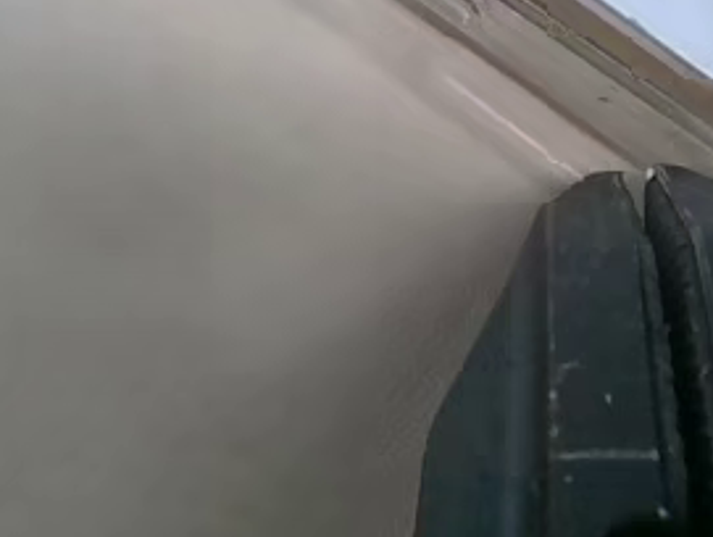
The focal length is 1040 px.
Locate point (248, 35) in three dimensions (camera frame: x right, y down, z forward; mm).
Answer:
(-11, -25, 111)

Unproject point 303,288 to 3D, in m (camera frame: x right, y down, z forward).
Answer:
(-0.005, 0.002, 0.103)

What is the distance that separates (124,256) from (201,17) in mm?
27

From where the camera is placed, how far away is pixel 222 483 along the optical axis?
3.75 inches

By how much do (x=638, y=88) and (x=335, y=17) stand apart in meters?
0.033

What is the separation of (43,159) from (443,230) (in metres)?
0.039

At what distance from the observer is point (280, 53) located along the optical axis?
110 millimetres

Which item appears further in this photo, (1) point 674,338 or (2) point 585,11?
(2) point 585,11

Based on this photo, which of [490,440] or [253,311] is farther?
[253,311]

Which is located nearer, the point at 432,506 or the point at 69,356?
the point at 432,506

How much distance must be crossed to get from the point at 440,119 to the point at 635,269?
4.2 centimetres

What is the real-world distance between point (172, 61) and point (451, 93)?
0.094ft

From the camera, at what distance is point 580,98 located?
10.6 centimetres

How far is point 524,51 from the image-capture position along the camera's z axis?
10.7cm

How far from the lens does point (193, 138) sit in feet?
0.350

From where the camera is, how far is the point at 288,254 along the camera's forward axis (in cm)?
10.4

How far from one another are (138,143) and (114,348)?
21 mm

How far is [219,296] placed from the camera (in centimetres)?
10.2

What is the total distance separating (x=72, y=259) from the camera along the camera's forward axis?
0.337 ft

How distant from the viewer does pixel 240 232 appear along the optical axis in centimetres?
10.4

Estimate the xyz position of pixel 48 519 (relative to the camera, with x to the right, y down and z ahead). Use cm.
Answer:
(-2.5, 2.1, 9.4)
